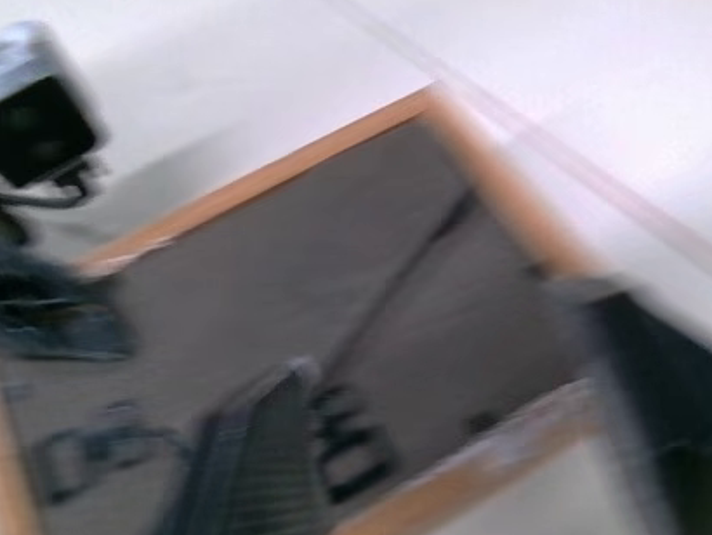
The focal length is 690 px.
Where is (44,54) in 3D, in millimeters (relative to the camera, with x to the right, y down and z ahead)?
(-109, -75, 247)

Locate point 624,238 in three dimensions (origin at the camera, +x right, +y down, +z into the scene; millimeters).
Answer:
(113, -12, 286)

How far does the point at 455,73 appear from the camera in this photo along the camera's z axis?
379 millimetres

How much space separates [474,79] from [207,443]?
32.9 centimetres

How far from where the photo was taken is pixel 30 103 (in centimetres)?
24.2

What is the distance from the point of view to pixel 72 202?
0.288 metres

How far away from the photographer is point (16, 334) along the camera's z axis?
0.206 m

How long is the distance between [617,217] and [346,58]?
0.178 meters

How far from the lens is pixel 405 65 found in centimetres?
38.5

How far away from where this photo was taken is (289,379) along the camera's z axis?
4.03 inches

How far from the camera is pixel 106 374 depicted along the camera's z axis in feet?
0.661

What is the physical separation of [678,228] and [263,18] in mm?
260

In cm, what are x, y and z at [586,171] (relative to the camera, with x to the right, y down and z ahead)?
(10.7, -4.5, 31.8)

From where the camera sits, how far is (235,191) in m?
0.238

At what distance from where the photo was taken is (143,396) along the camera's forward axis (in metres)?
0.195
